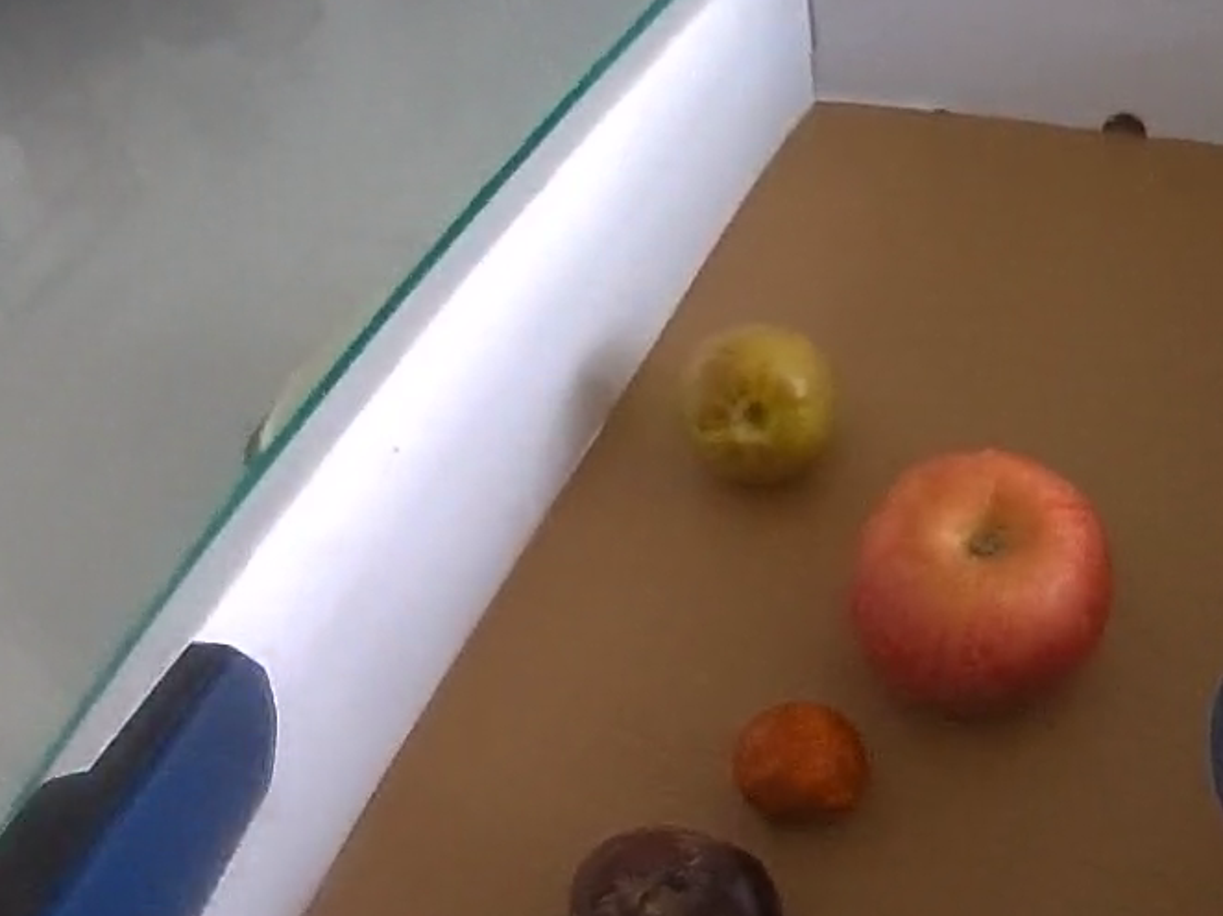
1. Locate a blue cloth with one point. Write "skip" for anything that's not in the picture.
skip
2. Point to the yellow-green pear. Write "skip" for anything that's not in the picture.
(x=756, y=403)
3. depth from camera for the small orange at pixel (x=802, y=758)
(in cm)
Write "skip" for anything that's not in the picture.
25.7 centimetres
